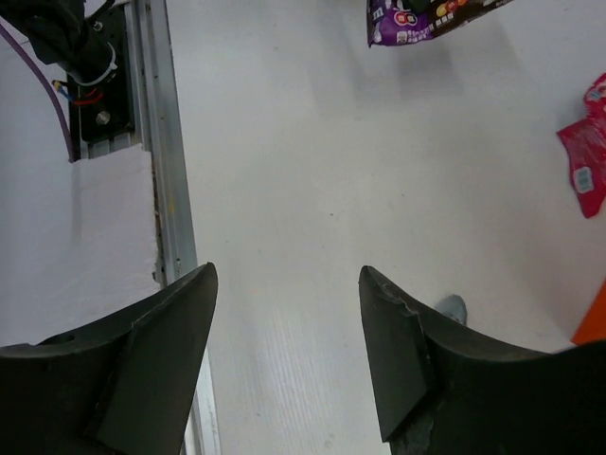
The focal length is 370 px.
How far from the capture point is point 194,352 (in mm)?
122

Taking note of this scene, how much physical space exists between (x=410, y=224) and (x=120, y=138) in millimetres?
365

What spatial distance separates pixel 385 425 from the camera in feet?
0.353

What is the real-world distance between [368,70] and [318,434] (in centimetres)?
37.4

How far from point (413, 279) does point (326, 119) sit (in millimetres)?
194

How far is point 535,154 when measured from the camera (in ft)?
1.149

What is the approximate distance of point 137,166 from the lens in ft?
1.449

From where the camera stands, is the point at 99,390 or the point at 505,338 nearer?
the point at 99,390

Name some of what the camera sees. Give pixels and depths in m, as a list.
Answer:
- held packets (425, 19): 0.290 m
- pink-red wrapper (587, 156): 0.322 m

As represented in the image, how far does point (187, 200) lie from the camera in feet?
1.387

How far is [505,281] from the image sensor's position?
0.328 meters

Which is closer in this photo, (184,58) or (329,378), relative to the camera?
(329,378)

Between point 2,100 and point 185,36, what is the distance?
290 mm

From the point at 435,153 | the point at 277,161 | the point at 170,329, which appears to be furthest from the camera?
the point at 277,161

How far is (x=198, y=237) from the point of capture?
40.2cm

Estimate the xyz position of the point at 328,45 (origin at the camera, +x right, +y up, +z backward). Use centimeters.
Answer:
(2.9, 21.8, -43.0)

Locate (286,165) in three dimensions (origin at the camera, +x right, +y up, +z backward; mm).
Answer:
(-18, 73, -402)

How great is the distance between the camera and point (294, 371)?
1.134 feet
